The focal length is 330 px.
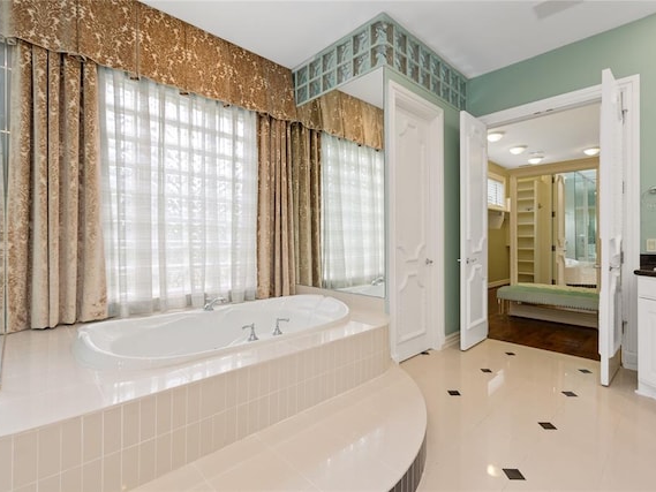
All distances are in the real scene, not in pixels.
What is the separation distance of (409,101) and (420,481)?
2.58 meters

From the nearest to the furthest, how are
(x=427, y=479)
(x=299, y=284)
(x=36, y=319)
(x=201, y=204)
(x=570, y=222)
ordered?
(x=427, y=479), (x=36, y=319), (x=201, y=204), (x=299, y=284), (x=570, y=222)

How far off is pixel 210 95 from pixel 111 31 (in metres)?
0.69

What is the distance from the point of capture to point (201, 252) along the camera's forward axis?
267 centimetres

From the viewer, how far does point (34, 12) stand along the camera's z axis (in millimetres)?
1964

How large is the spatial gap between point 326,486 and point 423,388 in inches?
50.9

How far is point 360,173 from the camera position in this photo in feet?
9.43

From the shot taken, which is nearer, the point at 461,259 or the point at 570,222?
the point at 461,259

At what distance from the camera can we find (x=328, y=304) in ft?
8.73

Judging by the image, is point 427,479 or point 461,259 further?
point 461,259

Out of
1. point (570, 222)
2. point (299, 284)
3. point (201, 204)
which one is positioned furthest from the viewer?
point (570, 222)

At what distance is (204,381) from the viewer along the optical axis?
1352 millimetres

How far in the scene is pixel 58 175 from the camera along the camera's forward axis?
2.06 meters

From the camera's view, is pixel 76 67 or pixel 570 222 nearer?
pixel 76 67

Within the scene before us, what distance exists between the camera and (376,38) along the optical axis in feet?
8.28

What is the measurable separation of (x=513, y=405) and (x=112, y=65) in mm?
3382

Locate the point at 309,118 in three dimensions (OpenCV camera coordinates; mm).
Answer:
(-172, -1209, 3147)

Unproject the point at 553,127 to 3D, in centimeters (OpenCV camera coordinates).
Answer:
(290, -152, 420)

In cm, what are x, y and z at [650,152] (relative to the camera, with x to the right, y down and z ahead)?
(242, -70, 245)

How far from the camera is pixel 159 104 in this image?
2476mm

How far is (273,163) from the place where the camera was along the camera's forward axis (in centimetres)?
306

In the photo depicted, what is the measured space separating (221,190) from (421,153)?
1801 millimetres

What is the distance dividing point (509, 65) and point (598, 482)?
3240mm
